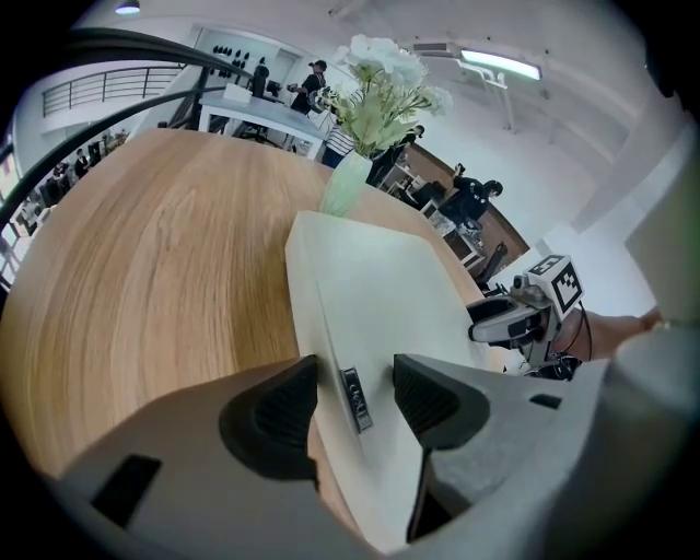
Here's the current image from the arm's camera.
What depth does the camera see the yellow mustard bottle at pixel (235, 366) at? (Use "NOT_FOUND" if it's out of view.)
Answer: NOT_FOUND
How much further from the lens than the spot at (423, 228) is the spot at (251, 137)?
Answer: 119.4 centimetres
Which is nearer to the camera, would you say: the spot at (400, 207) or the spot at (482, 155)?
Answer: The spot at (400, 207)
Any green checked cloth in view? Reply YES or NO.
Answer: NO
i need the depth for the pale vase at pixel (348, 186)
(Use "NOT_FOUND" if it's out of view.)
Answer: 23.6 centimetres
